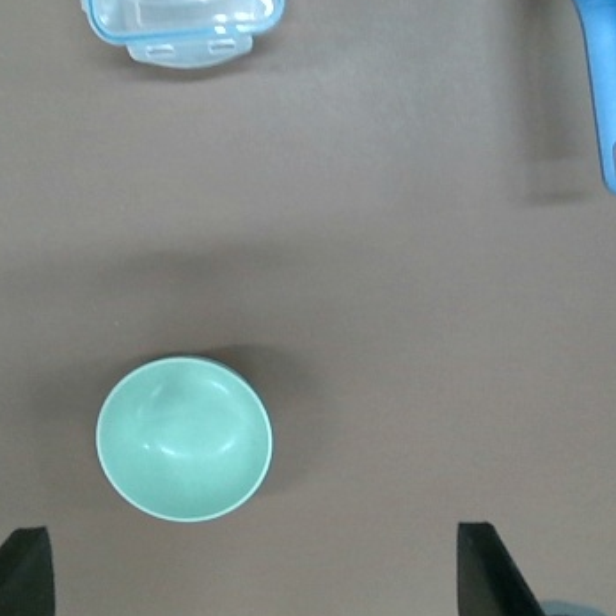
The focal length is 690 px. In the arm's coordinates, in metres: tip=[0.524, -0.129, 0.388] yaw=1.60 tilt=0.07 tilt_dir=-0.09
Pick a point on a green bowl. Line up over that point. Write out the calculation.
Green bowl: pixel (185, 437)
Where the gripper would land: (286, 270)
Offset right in the image ~ -0.087 m
Offset up in the image ~ -0.141 m
Image right, in the arm's axes = (cos(yaw), sin(yaw)) = (cos(1.60), sin(1.60)) = (-0.029, 1.000)
Image up, in the arm's axes = (-sin(yaw), cos(yaw)) = (-1.000, -0.029)
Move = offset right * image right + offset up * image up = -0.087 * (-0.029, 1.000) + (-0.141) * (-1.000, -0.029) = (0.144, -0.083) m
New position = tip + move = (0.524, -0.129) + (0.144, -0.083) = (0.668, -0.212) m
Length of the move = sqrt(0.144**2 + (-0.083)**2) = 0.166 m
Lined up before moving (within 0.02 m)? 0.166 >= 0.02, so no
